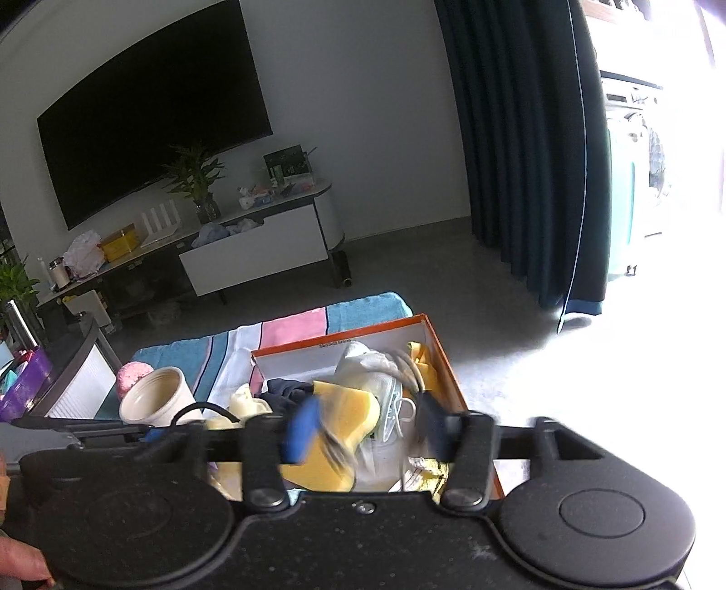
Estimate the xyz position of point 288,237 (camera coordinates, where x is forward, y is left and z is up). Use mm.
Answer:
(1236, 293, 308)

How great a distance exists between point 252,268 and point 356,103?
902 millimetres

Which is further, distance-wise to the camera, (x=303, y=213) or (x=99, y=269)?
(x=99, y=269)

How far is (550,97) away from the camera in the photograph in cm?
66.8

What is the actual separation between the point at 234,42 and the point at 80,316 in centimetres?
132.5

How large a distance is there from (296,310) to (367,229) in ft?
2.00

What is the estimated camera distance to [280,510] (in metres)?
0.05

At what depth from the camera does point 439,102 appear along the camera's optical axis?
4.442 feet

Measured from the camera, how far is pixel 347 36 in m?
1.15

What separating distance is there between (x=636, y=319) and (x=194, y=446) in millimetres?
1243

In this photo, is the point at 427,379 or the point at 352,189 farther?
the point at 352,189

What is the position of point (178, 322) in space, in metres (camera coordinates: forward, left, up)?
(1.553, 0.966, -0.021)

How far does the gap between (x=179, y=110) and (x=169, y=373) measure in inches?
59.13

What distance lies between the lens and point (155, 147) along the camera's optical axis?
125.9 cm

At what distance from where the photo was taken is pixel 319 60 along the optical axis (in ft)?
3.98

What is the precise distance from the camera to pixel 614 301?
0.97 meters

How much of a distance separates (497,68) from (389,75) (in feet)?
1.97

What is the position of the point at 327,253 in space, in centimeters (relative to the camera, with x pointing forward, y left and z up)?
(130.6, 15.2, 25.2)

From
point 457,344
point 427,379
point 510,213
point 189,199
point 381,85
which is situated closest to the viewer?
point 427,379

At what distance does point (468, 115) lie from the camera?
122.1cm

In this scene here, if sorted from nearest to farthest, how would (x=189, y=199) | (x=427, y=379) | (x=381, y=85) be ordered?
(x=427, y=379) < (x=381, y=85) < (x=189, y=199)

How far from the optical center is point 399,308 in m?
0.53

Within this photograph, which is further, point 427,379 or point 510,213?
point 510,213
